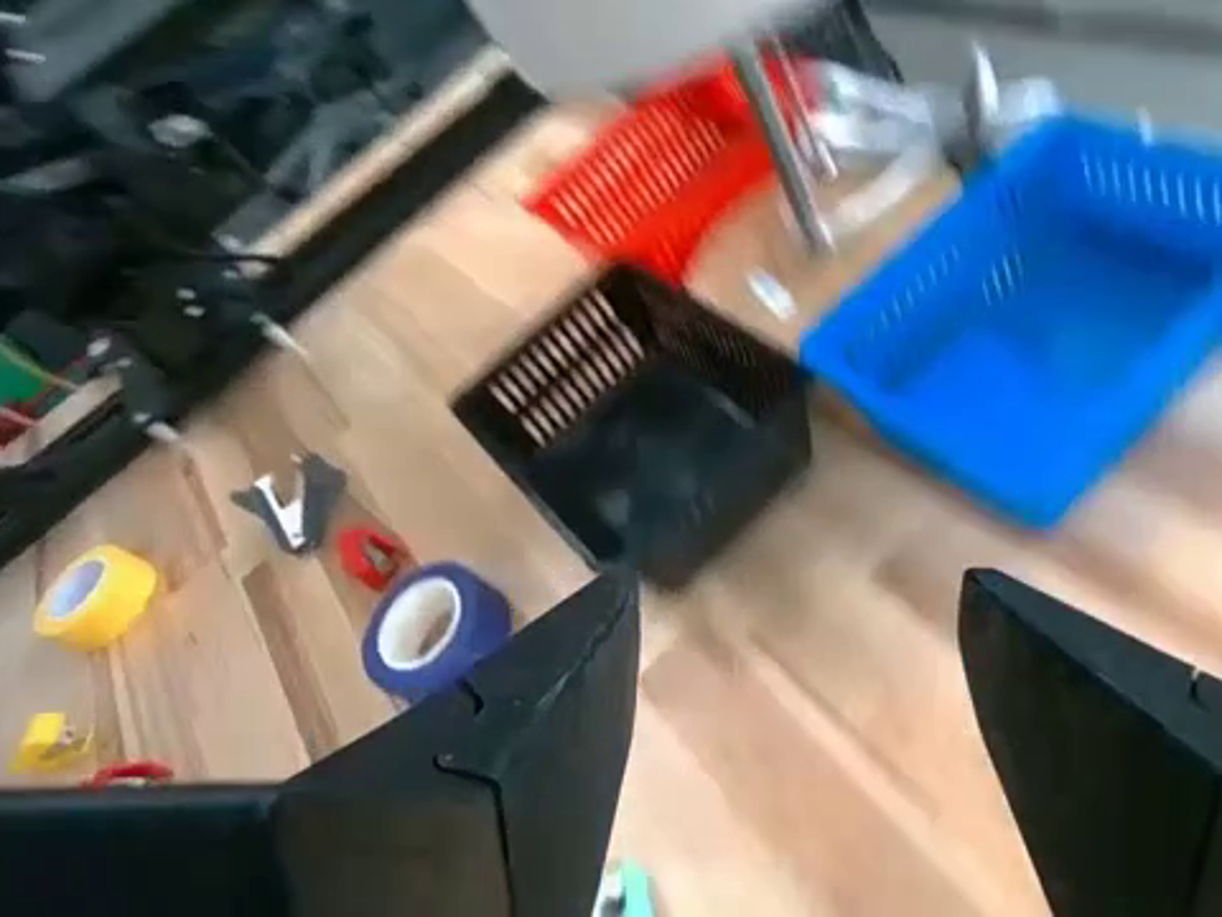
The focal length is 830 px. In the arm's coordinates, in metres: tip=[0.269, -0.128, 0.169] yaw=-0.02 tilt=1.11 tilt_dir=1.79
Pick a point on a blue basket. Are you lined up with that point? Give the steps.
Blue basket: at (1019, 340)
Where the gripper would land if it went straight down: (1035, 893)
Gap right in the image ≈ 0.041 m
Gap up in the image ≈ 0.201 m
Image right, in the arm's axes = (cos(yaw), sin(yaw)) = (cos(-0.02), sin(-0.02)) = (1.000, -0.020)
Image up, in the arm's axes = (-sin(yaw), cos(yaw)) = (0.020, 1.000)
Move = gap right · image right + gap up · image up = 0.041 · (1.000, -0.020) + 0.201 · (0.020, 1.000) = (0.045, 0.200) m
Goal = tip + move = (0.269, -0.128) + (0.045, 0.200) = (0.314, 0.072) m
Distance to move = √(0.045² + 0.200²) = 0.205 m
Lined up (within 0.02 m)? 0.205 ≥ 0.02, so no
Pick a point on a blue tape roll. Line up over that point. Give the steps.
Blue tape roll: at (439, 627)
Where the gripper would land if it went straight down: (1035, 893)
Gap right in the image ≈ -0.226 m
Gap up in the image ≈ 0.122 m
Image right, in the arm's axes = (cos(yaw), sin(yaw)) = (cos(-0.02), sin(-0.02)) = (1.000, -0.020)
Image up, in the arm's axes = (-sin(yaw), cos(yaw)) = (0.020, 1.000)
Move = gap right · image right + gap up · image up = -0.226 · (1.000, -0.020) + 0.122 · (0.020, 1.000) = (-0.224, 0.127) m
Goal = tip + move = (0.269, -0.128) + (-0.224, 0.127) = (0.045, -0.001) m
Distance to move = √((-0.224)² + 0.127²) = 0.257 m
Already lined up (within 0.02 m)? 0.257 ≥ 0.02, so no
